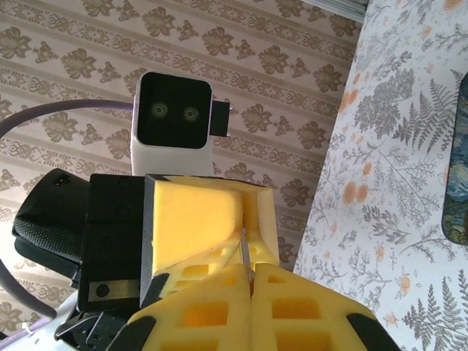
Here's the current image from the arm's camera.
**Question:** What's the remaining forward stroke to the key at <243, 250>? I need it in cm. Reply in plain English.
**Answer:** Along where the gripper points, the separation between its tips and the key at <243, 250> is 0.7 centimeters.

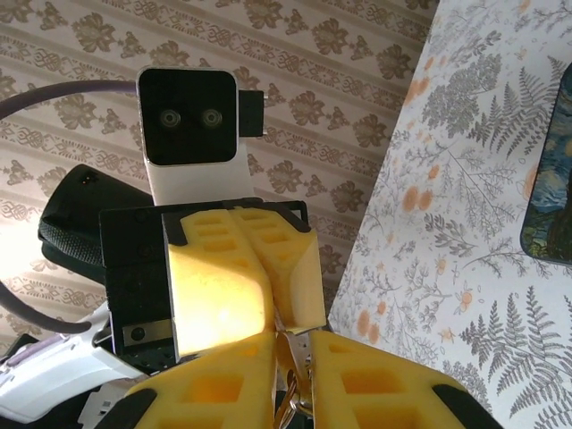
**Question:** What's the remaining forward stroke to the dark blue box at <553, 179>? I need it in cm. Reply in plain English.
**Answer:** Along where the gripper points, the separation between its tips and the dark blue box at <553, 179> is 12.2 centimeters.

